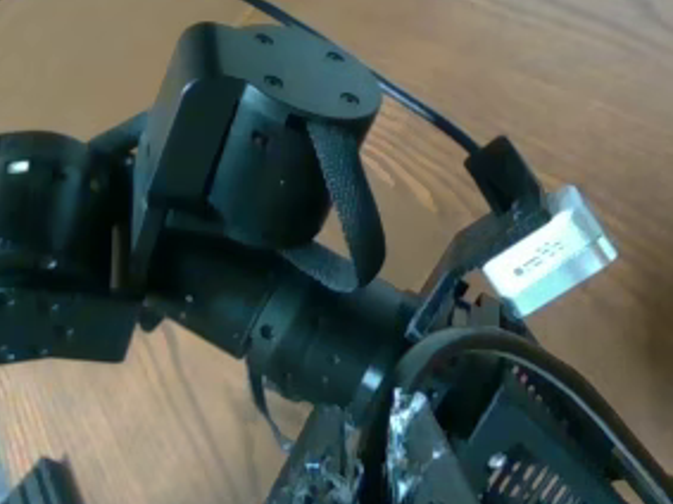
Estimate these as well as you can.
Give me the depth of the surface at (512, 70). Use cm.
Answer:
65.4 centimetres
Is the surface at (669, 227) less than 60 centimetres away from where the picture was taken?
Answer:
yes
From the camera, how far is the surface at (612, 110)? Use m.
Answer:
0.566 metres
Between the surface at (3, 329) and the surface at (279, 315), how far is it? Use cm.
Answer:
9.3 centimetres
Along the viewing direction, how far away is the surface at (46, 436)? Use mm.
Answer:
768 millimetres
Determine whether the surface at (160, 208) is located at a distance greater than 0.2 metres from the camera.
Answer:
yes
